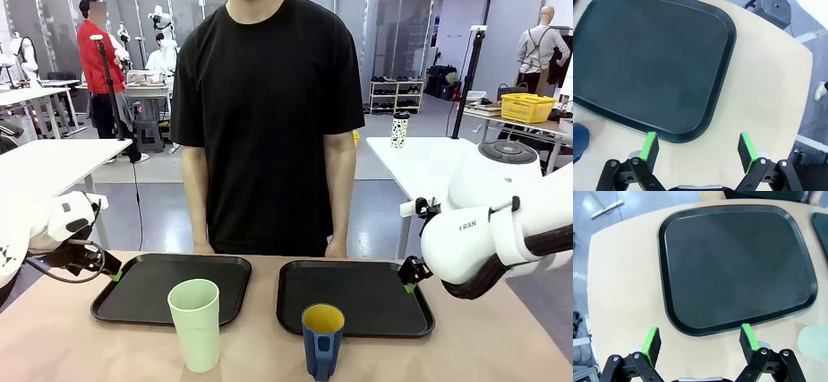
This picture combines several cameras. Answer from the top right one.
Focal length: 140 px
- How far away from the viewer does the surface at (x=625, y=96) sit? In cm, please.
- 24 cm from the camera.
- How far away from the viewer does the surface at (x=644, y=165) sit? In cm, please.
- 8 cm from the camera.
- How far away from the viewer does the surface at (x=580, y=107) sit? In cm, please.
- 21 cm from the camera.
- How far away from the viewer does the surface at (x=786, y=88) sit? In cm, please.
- 29 cm from the camera.
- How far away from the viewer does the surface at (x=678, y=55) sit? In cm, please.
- 25 cm from the camera.
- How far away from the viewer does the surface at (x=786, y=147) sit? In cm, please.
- 30 cm from the camera.
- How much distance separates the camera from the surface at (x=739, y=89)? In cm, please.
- Somewhere near 27 cm.
